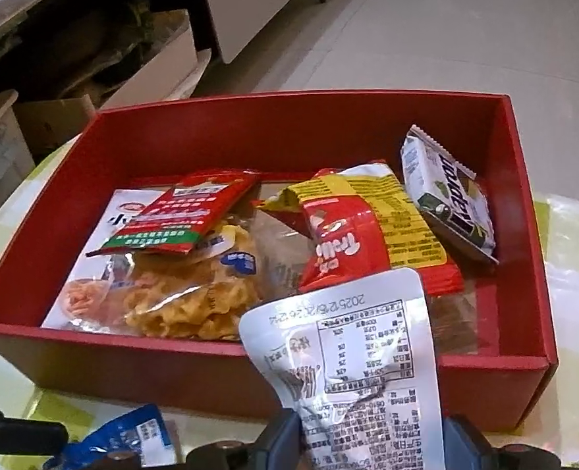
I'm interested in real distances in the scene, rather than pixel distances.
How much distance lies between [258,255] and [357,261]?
0.076 m

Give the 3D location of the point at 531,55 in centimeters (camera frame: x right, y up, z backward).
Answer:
(51.3, 42.0, -95.1)

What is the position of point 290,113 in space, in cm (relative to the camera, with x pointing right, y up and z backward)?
(-0.1, 8.0, -31.6)

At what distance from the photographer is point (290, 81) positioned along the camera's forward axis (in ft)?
3.203

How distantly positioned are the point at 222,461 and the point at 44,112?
0.674 meters

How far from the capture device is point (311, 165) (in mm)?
343

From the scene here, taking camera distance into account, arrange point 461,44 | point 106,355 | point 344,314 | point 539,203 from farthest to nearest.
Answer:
point 461,44 > point 539,203 > point 106,355 > point 344,314

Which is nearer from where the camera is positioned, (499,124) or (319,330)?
(319,330)

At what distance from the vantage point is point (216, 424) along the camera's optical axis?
0.780 ft

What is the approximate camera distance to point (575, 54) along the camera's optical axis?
0.946m

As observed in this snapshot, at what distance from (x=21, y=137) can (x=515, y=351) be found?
1.938 ft

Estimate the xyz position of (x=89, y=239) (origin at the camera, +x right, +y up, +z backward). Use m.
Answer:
(-0.133, 0.000, -0.307)

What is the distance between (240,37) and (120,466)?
0.902m

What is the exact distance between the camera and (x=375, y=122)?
30.7cm

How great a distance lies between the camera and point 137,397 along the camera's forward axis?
24.5 cm

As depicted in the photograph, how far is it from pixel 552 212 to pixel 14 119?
0.593m

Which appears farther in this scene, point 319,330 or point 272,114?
point 272,114

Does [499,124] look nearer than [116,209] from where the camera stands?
Yes

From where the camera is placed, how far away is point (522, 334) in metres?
0.192

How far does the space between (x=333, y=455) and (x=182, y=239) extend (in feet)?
0.485

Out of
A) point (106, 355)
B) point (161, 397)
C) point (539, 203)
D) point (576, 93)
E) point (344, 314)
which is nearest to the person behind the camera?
point (344, 314)

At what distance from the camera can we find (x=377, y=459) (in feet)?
0.433

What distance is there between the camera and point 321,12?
121.6cm
